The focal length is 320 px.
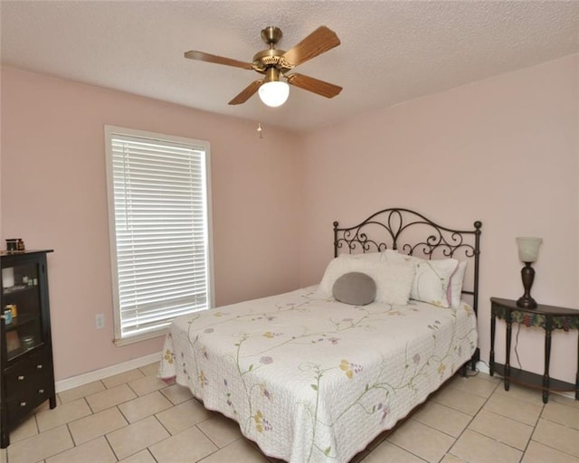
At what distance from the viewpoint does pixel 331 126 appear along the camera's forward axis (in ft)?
12.7

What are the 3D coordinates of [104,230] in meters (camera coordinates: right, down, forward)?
(-1.60, -0.01, 2.76)

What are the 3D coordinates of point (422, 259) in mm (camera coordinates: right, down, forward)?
(1196, 257, 2881)

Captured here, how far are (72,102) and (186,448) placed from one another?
2672 millimetres

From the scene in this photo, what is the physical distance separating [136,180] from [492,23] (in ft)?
9.44

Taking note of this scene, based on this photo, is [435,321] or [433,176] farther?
[433,176]

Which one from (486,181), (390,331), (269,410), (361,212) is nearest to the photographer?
(269,410)

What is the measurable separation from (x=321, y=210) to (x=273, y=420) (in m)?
2.81

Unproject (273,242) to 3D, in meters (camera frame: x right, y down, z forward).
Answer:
(-0.20, 0.14, 4.01)

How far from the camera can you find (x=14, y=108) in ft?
7.61

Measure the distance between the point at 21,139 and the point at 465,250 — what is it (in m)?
3.67

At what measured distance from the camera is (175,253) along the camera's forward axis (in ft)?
10.4

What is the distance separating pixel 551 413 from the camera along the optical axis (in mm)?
2164

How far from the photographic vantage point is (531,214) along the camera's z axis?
8.07 feet

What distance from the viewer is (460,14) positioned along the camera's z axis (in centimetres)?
177

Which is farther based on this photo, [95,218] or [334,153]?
[334,153]

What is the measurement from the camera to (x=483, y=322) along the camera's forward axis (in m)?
2.75

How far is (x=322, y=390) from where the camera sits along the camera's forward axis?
4.78 ft

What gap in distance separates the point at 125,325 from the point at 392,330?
2312 millimetres

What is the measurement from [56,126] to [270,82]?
1.89 meters

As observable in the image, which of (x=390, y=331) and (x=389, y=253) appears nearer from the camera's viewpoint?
(x=390, y=331)

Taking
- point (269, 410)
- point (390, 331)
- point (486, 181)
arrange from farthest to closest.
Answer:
point (486, 181)
point (390, 331)
point (269, 410)

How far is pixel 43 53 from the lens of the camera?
6.95ft
